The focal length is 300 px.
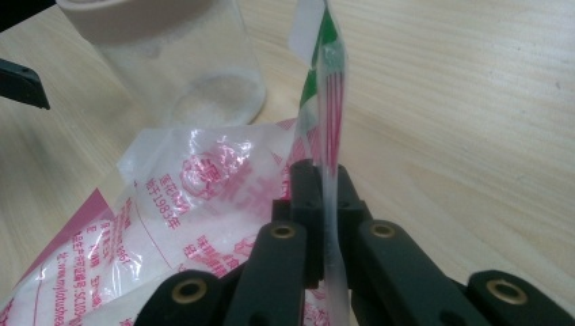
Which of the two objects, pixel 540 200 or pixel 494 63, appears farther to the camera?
pixel 494 63

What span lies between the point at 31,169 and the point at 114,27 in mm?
156

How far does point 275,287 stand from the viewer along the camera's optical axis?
2.13 inches

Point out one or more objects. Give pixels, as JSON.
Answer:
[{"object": "sugar bag", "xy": [204, 204]}]

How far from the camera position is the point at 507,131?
152 mm

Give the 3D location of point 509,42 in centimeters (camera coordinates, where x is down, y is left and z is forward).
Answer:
(-7.9, -14.4, 18.9)

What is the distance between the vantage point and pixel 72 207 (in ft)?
0.596

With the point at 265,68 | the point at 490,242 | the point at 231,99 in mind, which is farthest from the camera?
the point at 265,68

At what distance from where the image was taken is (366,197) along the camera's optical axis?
0.146 m

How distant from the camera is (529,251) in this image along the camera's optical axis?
119mm

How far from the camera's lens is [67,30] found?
13.83 inches

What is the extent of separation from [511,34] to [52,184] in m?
0.323

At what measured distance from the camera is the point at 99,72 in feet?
0.898

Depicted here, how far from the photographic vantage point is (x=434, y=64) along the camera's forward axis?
0.191m

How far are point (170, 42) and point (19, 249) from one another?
152 mm

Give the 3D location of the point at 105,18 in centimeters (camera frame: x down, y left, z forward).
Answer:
(-5.9, 7.3, 11.8)

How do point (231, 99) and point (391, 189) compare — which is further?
point (231, 99)

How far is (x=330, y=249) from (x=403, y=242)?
2.0 cm
